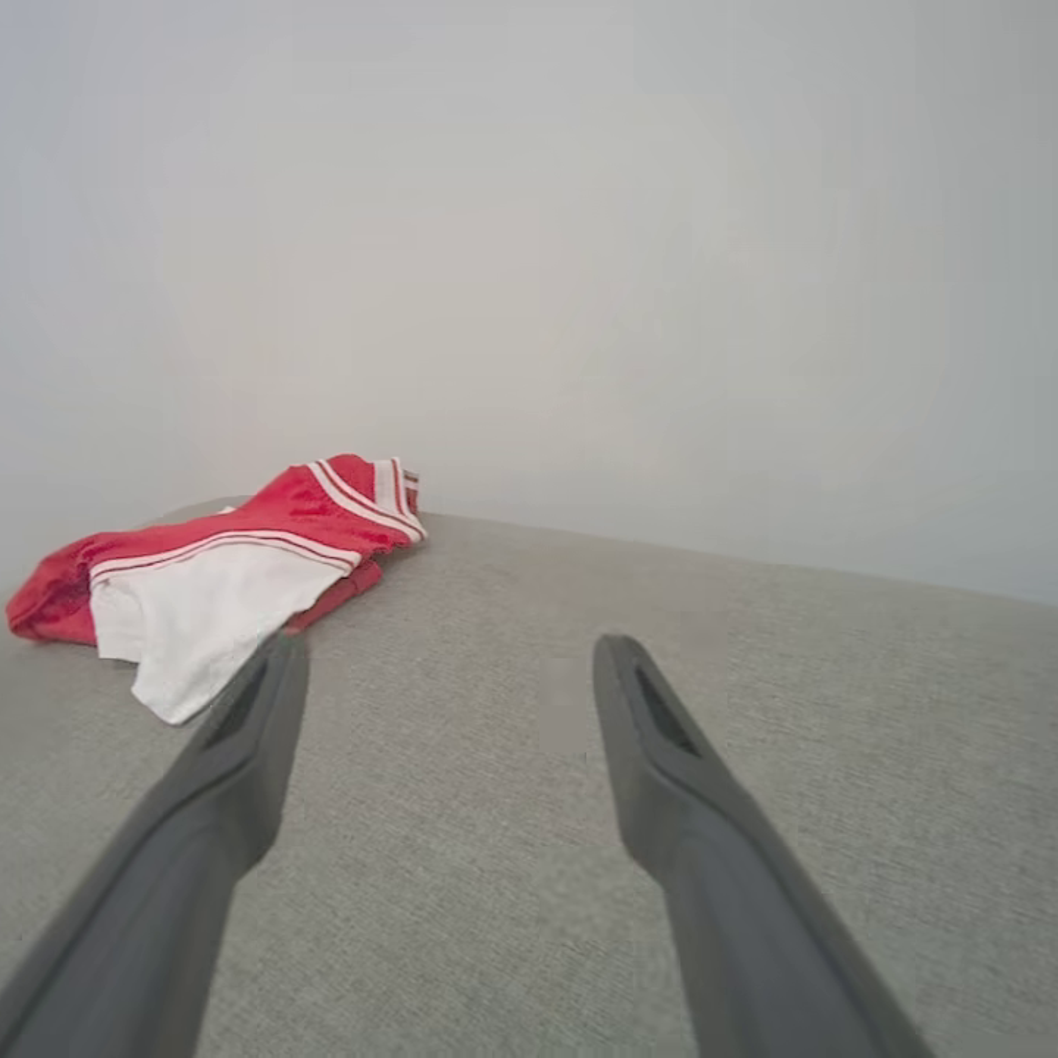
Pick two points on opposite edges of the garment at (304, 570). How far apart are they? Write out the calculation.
Real size ≈ 20.5 cm
Endpoints: (92, 644), (425, 529)
Size in the image = √((425 - 92)² + (644 - 529)²) = 352 px
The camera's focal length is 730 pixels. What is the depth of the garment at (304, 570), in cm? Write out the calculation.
Distance = focal length × real size / size in the image = 730 × 20.5 / 352 = 42.5 cm
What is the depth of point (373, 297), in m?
0.633
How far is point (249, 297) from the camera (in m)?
0.671
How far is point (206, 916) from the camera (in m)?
0.072
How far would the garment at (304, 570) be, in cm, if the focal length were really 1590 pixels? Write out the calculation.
Distance = focal length × real size / size in the image = 1590 × 20.5 / 352 = 92.6 cm
